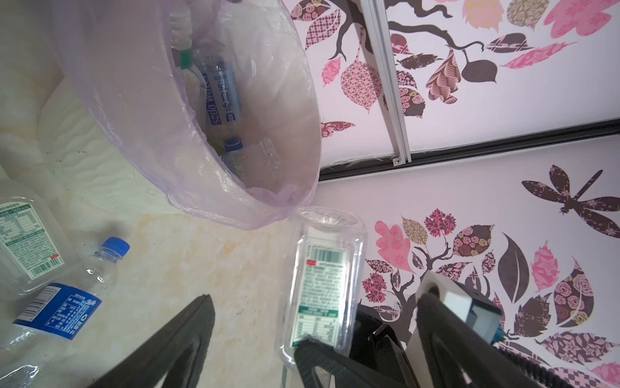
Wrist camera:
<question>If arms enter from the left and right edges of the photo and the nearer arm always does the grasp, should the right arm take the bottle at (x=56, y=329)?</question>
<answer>No</answer>
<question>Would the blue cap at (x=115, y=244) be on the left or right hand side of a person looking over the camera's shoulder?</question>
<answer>Left</answer>
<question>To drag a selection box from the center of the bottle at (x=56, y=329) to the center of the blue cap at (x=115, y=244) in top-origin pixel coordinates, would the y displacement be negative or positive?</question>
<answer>Negative</answer>
